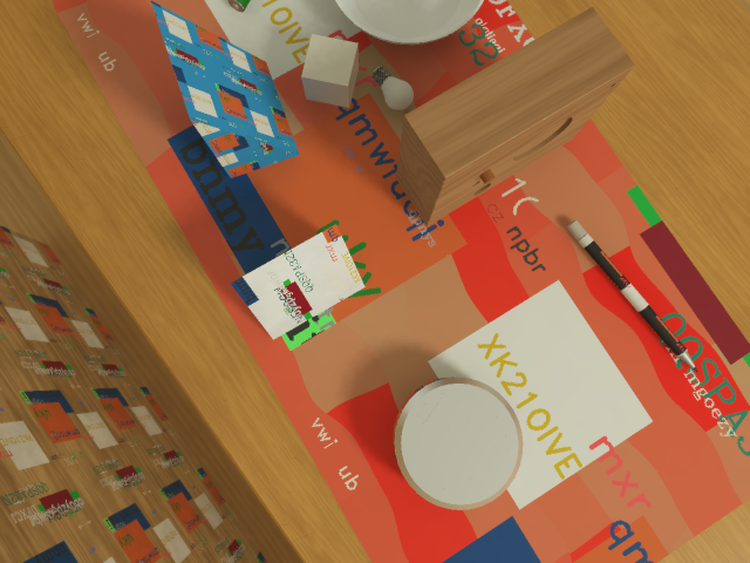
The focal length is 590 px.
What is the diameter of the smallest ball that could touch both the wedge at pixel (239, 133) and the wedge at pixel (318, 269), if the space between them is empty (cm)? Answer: Approx. 7.8 cm
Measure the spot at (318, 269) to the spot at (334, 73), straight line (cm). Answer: Approx. 14.5 cm
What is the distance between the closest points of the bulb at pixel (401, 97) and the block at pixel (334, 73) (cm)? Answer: Approx. 1.2 cm
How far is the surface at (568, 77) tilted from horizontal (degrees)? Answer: Approx. 0°
